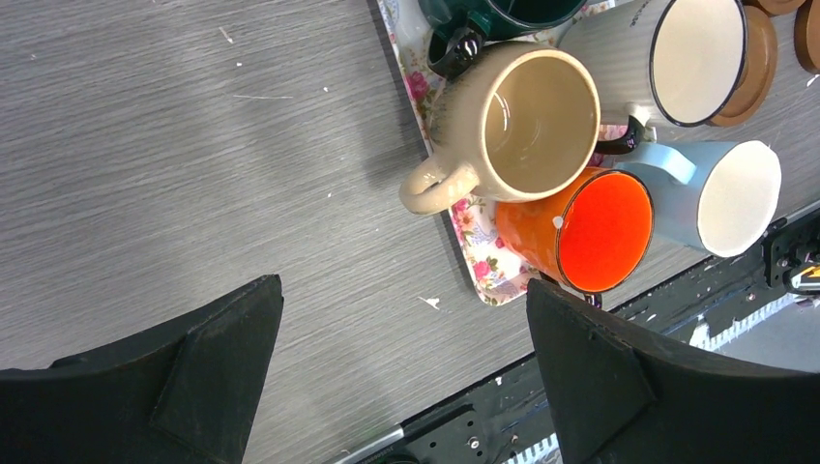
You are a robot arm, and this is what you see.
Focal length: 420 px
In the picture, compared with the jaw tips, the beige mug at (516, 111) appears higher.
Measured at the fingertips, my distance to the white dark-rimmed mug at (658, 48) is 0.25 meters.
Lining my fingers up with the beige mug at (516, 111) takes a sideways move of 0.08 meters right.
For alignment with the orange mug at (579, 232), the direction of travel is right.
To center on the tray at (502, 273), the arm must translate right.
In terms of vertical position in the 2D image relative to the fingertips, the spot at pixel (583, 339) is further down.
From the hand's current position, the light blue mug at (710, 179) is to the right.
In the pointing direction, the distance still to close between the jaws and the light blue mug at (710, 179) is 0.12 meters.
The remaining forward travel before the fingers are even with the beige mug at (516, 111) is 0.18 meters.
